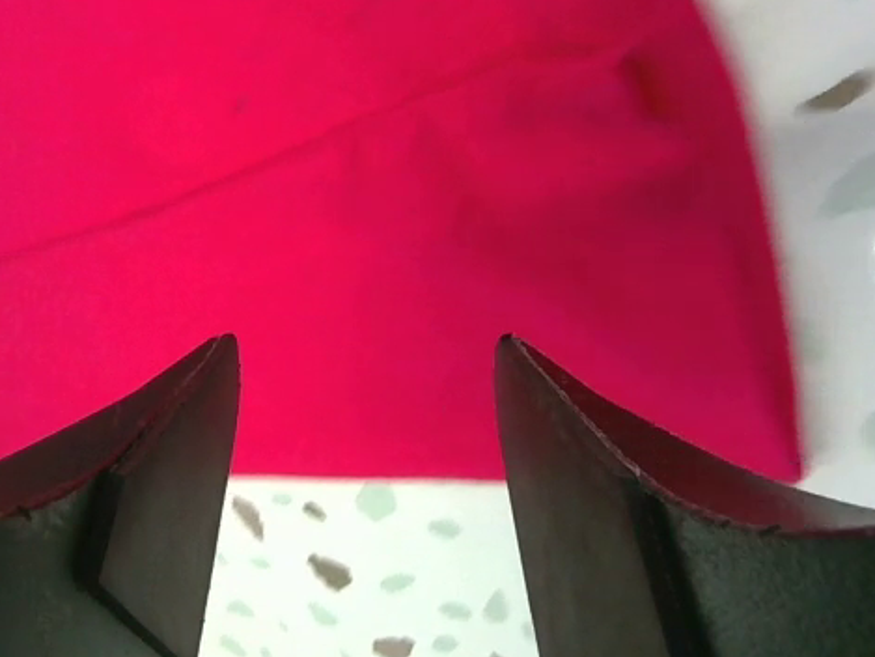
What's the left-right separation from the fingertips to the red cloth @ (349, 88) (centimetres)?
Answer: left 0.5cm
Is the gripper going to be short of the red cloth even after moving 5.1cm in the direction it points? True or false?
Answer: true
